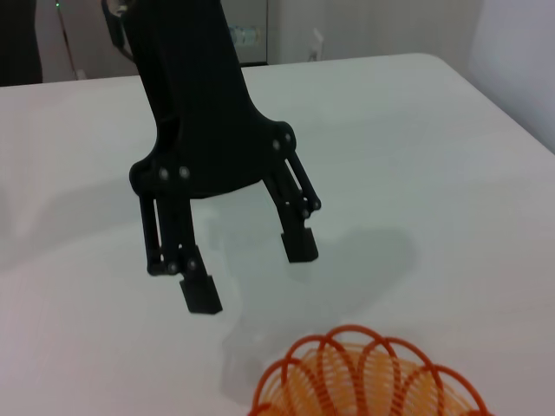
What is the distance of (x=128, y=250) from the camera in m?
0.42

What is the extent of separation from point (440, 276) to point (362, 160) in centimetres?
16.3

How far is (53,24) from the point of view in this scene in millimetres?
1737

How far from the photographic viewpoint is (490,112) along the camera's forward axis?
0.64 m

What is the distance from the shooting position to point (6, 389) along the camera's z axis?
0.33 m

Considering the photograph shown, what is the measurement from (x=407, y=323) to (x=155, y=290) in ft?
0.62

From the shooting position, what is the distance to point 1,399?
323mm

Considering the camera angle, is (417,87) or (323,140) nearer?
(323,140)

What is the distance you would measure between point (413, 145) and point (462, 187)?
0.08 metres

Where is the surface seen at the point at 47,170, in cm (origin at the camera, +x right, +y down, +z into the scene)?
(-22.0, -3.7, 49.4)

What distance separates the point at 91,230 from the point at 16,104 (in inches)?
9.21

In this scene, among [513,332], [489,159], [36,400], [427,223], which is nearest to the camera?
[36,400]

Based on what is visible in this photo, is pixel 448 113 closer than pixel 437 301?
No

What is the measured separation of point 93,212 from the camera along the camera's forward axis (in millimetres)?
455

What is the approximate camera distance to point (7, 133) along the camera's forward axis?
21.09 inches

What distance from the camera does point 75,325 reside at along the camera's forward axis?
0.37 meters

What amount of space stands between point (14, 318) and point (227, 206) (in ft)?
0.62

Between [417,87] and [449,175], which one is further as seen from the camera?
[417,87]

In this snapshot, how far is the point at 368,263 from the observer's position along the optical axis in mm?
433

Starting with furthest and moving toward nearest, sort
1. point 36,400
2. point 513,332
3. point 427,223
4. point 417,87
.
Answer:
point 417,87 > point 427,223 > point 513,332 > point 36,400

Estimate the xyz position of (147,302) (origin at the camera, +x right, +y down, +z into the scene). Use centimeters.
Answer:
(-9.9, 6.8, 38.7)

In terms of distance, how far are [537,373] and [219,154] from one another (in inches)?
11.07

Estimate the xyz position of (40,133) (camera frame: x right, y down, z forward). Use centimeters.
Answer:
(-24.7, -7.8, 53.9)
